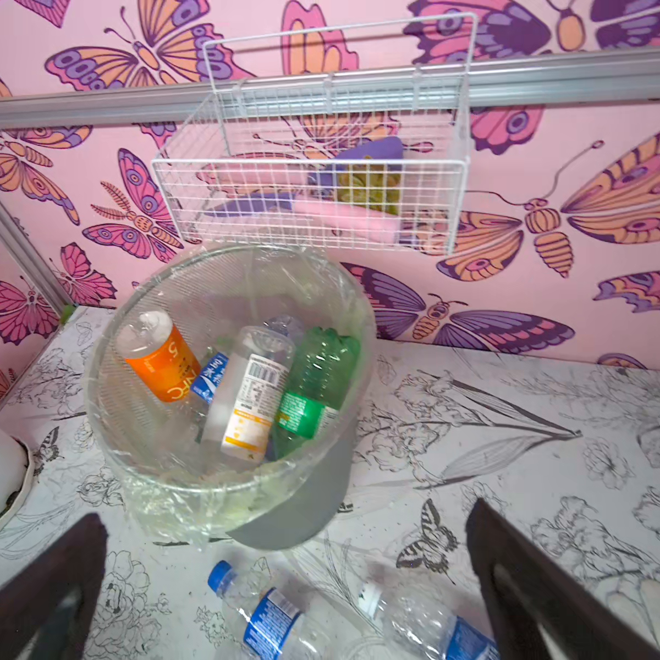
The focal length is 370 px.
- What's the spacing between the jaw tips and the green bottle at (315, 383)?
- approximately 250 mm
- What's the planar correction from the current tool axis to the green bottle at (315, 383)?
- right 25 mm, down 111 mm
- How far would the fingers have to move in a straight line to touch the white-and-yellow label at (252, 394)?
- approximately 233 mm
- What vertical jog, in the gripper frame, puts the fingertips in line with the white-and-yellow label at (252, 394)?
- down 110 mm
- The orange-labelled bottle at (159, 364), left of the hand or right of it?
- left
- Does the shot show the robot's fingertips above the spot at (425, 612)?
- yes
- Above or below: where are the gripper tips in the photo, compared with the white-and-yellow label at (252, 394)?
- below
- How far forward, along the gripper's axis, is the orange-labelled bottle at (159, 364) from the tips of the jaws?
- approximately 243 mm
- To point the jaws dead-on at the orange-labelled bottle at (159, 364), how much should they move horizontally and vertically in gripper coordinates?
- left 125 mm, down 107 mm
